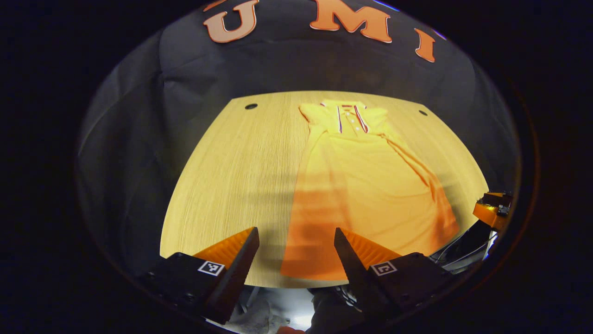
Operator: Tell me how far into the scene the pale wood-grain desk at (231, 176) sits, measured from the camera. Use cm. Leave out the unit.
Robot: 25.5
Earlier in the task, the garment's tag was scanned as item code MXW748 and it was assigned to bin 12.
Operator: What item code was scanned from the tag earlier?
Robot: MXW748
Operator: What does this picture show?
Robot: A fisheye view shows a yellow-orange garment laid out on a pale wooden desk, with gripper jaws in the foreground and orange letters on a dark backdrop.
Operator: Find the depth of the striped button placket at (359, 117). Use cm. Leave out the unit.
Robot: 37.9
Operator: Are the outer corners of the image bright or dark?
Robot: Dark, almost black
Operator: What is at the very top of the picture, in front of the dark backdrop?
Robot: They are large orange letters, with U, M and I visible.
